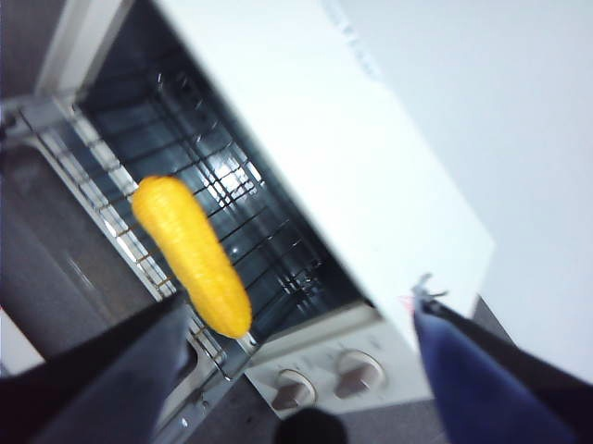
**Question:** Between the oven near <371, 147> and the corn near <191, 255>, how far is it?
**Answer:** around 16.2 centimeters

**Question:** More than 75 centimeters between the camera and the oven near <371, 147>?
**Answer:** nope

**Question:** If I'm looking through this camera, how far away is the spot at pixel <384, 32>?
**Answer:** around 65.3 centimeters

